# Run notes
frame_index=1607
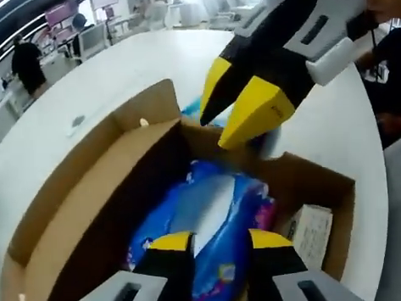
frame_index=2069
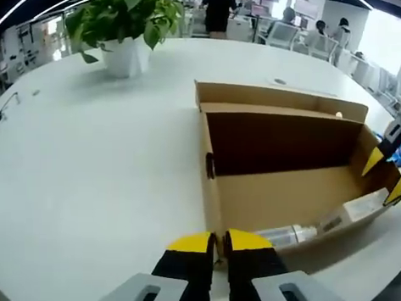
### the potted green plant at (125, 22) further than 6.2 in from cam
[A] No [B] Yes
B

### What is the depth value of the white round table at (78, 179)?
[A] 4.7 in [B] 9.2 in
B

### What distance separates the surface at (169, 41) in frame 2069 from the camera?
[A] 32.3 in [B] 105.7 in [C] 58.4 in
A

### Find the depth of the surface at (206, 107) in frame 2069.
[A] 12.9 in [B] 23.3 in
A

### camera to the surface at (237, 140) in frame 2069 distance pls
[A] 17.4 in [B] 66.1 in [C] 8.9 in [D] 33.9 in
C

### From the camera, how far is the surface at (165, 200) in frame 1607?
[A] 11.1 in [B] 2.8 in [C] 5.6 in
C

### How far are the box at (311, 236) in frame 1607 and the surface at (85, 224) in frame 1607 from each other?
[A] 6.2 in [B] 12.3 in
A

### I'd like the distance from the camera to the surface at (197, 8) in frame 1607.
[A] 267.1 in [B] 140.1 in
B

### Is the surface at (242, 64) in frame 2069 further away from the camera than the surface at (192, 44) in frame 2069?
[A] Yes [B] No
B

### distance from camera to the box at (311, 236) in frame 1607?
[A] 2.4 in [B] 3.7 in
B

